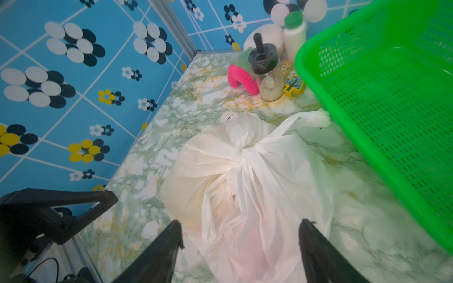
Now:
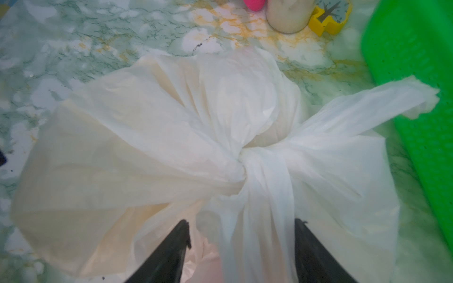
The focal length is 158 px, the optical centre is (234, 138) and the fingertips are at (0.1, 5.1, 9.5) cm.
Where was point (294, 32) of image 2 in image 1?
[276, 99]
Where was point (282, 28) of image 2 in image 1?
[269, 99]
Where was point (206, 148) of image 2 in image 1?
[227, 148]
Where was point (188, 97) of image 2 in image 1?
[221, 136]
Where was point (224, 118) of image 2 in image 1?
[232, 139]
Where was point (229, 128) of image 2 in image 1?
[234, 142]
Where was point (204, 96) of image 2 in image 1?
[227, 134]
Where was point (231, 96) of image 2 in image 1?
[234, 132]
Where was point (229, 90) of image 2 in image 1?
[234, 130]
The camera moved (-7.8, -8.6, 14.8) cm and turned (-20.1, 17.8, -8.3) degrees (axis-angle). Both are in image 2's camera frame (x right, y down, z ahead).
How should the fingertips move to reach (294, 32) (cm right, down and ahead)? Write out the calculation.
Match in image 1: (276, 99)
Lens distortion: small
Without the rotation = (276, 99) rotated by (20.1, -17.8, 8.3) degrees = (238, 39)
Disparity in x = 238 - 294 = -56 px
Pixels from centre = 238 - 234 = 4 px
Depth = (focal length × move right - pixels from centre × move ahead) / disparity = (158 × (-7.8) - 4 × 14.8) / (-56) = (-1232.4 - 59.2) / (-56) = -1291.6 / (-56) = 23.1 cm
Right of the camera ≈ 8.6 cm
Down from the camera ≈ -14.5 cm
From the fingertips = (right, down, depth) - fingertips = (8.6, -14.5, 23.1) - (0.1, 5.1, 9.5) = (8.5, -19.6, 13.6) cm
If I closed now, would that point be between the fingertips? no
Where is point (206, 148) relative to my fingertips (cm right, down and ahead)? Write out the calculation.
Match in image 1: (227, 148)
Lens distortion: small
Without the rotation = (227, 148) rotated by (20.1, -17.8, 8.3) degrees = (176, 85)
Disparity in y = 85 - 148 = -63 px
Pixels from centre = 85 - 138 = -53 px
Depth = (focal length × move down - pixels from centre × move ahead) / disparity = (158 × (-8.6) - (-53) × 14.8) / (-63) = (-1358.8 - (-784.4)) / (-63) = -574.4 / (-63) = 9.1 cm
Right of the camera = (x - centre x) × depth / focal length = (206 - 234) × 9.1 / 158 = -1.6 cm
Down from the camera = (y - centre y) × depth / focal length = (148 - 138) × 9.1 / 158 = 0.6 cm
From the fingertips = (right, down, depth) - fingertips = (-1.6, 0.6, 9.1) - (0.1, 5.1, 9.5) = (-1.7, -4.5, -0.4) cm
If I closed now, would that point be between the fingertips? no
